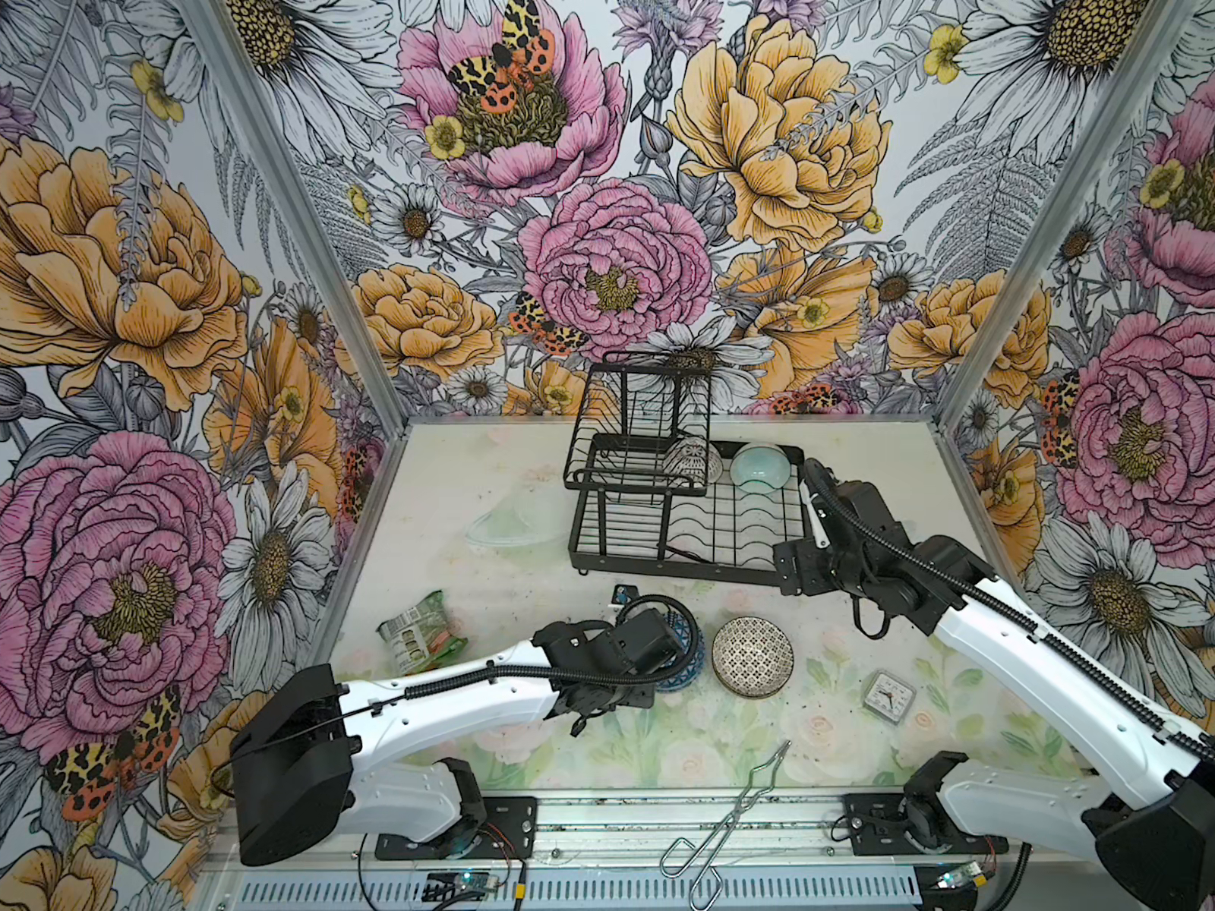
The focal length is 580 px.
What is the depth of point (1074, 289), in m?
0.913
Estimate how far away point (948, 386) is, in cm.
122.8
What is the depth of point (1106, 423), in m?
0.851
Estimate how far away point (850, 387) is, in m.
1.228
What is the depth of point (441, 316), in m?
1.089
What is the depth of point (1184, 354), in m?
0.726
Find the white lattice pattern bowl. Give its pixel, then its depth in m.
(704, 464), 0.833 m
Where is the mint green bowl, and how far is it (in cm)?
(748, 470), 109.5 cm
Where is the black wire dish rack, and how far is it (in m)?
(646, 480), 0.870 m
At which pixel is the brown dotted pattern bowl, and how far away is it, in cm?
(753, 657), 87.6 cm
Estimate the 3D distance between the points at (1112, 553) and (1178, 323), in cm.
32.6
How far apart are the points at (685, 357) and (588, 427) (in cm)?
36.4
